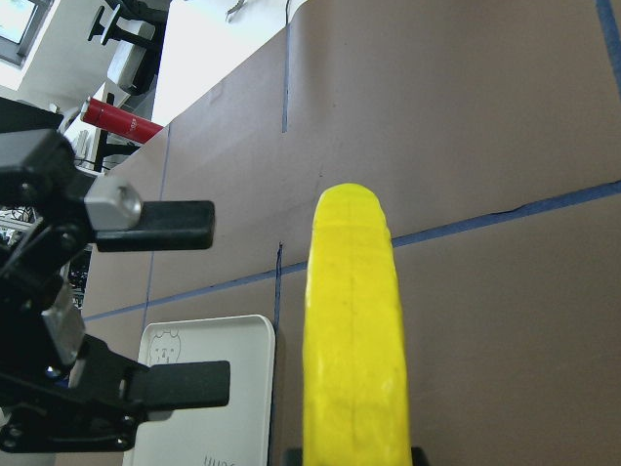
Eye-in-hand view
For this image, determine the depth of the spot at pixel (185,212).
=> ~236 mm
Answer this for the image: the spot at pixel (526,57) closer to the camera than the spot at pixel (210,99)? (Y/N)
=> Y
Please report the distance between the lens and the spot at pixel (527,123).
=> ~377 mm
Straight-line distance, the spot at pixel (527,123) to the spot at pixel (210,99)?
=> ~639 mm
Given the spot at pixel (250,195) and the spot at pixel (186,241), return the one closer to the camera.
=> the spot at pixel (186,241)
